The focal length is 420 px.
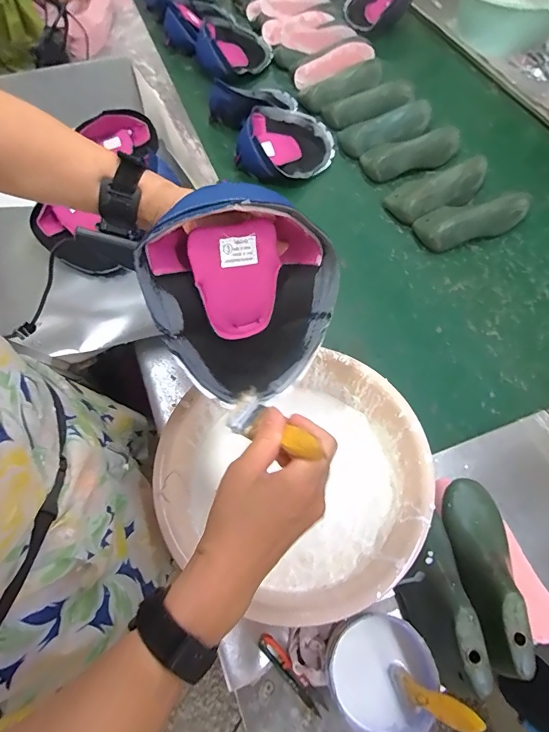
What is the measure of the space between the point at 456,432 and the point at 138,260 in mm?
552

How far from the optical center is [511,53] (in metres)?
1.143

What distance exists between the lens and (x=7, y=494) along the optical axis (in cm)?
23.7

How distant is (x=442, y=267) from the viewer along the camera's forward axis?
82.1 cm

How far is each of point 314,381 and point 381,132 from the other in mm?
702

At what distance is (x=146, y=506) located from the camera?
52.0cm

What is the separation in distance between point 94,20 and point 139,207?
1319 millimetres

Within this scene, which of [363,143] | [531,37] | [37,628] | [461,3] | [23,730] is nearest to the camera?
[23,730]

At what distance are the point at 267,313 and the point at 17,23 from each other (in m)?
0.962

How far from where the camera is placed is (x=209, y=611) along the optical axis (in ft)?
0.864

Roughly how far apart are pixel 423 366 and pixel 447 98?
838 millimetres

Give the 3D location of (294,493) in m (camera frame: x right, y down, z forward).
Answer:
(0.014, 0.088, 0.291)

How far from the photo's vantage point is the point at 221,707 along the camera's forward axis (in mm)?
1038

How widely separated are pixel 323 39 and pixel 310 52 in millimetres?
58

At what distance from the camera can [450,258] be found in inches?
32.59

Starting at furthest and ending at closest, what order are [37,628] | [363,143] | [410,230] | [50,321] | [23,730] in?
[363,143]
[410,230]
[50,321]
[37,628]
[23,730]

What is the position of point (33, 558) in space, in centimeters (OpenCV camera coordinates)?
(-20.0, 16.0, 34.8)

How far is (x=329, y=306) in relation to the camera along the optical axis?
16.38 inches

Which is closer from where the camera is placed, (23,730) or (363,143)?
(23,730)

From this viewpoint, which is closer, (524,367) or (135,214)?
(135,214)

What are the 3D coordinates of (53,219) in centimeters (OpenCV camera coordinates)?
(-41.5, -27.6, 78.8)

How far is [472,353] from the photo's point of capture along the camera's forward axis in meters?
0.720
